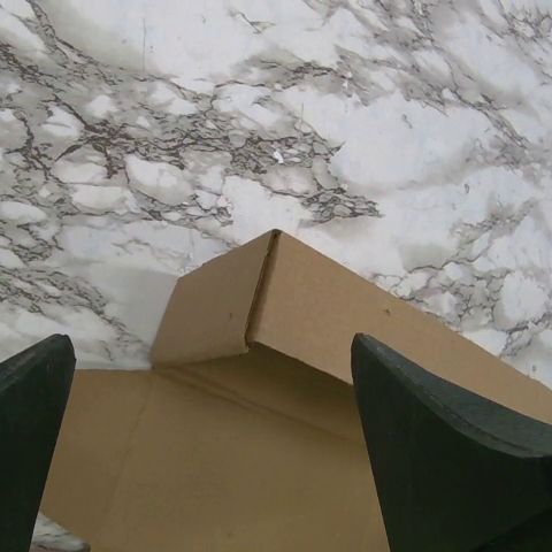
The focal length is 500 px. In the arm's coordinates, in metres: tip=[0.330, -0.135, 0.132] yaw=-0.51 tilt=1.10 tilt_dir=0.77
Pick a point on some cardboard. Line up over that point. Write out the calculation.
Cardboard: pixel (211, 459)
Going straight down, the gripper lands at: (104, 351)
Error right in the image ≈ 0.061 m
Error up in the image ≈ -0.058 m
Image right, in the arm's axes = (cos(yaw), sin(yaw)) = (cos(-0.51), sin(-0.51)) = (0.873, -0.488)
Image up, in the arm's axes = (-sin(yaw), cos(yaw)) = (0.488, 0.873)
Move = error right * image right + error up * image up = 0.061 * (0.873, -0.488) + (-0.058) * (0.488, 0.873) = (0.025, -0.080) m
New position = tip + move = (0.330, -0.135) + (0.025, -0.080) = (0.355, -0.215) m
Distance to move = sqrt(0.025^2 + (-0.080)^2) = 0.084 m
Lined up before moving (within 0.02 m)? 0.084 >= 0.02, so no
